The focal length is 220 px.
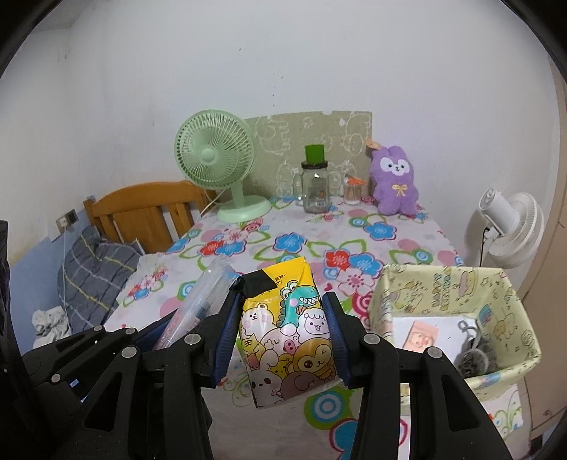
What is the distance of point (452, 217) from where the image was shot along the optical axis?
642 mm

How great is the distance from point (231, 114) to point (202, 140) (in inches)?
3.63

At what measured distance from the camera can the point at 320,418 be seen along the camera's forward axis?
0.179 m

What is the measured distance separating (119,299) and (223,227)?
1.323ft

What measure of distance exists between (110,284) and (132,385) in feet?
3.185

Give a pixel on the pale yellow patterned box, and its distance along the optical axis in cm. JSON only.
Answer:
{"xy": [439, 282], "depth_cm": 21.8}

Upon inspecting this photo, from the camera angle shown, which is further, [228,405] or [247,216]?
[247,216]

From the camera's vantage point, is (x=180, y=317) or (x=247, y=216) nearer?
(x=180, y=317)

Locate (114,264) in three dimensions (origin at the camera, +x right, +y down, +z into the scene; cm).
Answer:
(-76.0, 10.1, 78.1)

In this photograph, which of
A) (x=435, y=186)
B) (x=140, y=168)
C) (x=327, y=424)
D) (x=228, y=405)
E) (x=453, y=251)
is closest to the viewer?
(x=327, y=424)

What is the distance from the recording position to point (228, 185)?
556 millimetres

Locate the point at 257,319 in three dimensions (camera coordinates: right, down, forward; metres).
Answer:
(-0.012, 0.037, 0.100)

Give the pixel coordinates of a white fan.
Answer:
(510,226)

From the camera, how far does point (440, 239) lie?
422mm

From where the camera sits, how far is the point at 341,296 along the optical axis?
337 millimetres

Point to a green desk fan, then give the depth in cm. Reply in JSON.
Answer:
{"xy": [219, 166], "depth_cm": 49.5}

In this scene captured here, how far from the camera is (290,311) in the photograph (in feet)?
0.334

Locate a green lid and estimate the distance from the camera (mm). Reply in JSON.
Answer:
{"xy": [315, 154], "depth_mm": 530}

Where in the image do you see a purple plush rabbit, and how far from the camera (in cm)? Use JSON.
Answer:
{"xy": [393, 184], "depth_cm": 52.5}

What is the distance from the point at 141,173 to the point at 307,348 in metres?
1.006

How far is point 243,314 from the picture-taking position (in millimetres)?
103

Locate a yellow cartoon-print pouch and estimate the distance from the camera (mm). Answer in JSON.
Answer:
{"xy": [284, 333], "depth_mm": 96}

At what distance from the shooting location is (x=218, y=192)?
78.8 centimetres
